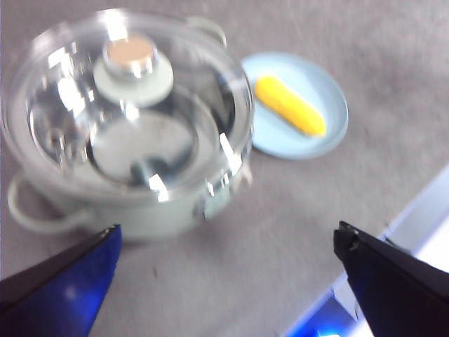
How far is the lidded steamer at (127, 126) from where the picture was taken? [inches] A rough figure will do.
I'd estimate 16 in.

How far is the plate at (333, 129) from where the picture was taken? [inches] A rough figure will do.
I'd estimate 19 in.

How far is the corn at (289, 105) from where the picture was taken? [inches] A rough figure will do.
I'd estimate 19 in.

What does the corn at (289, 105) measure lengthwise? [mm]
I'd say 135 mm.

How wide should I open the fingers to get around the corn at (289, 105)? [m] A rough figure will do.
Roughly 0.04 m.

